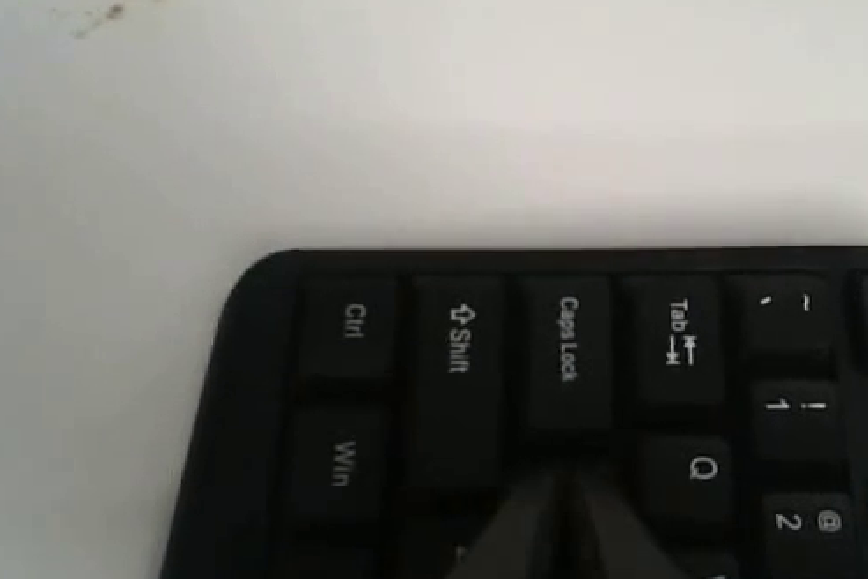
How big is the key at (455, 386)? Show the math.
Actual size ≈ 3.7 cm
Endpoints: (453, 490), (459, 279)
Size in the image = √((459 - 453)² + (490 - 279)²) = 211 px
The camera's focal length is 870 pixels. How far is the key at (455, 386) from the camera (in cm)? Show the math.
Depth = focal length × actual size / size in the image = 870 × 3.7 / 211 = 15.3 cm
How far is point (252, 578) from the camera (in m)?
0.138
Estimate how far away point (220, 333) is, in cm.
15.6
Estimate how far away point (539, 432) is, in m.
0.143
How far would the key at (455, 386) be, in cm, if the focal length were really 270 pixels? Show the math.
Depth = focal length × actual size / size in the image = 270 × 3.7 / 211 = 4.7 cm
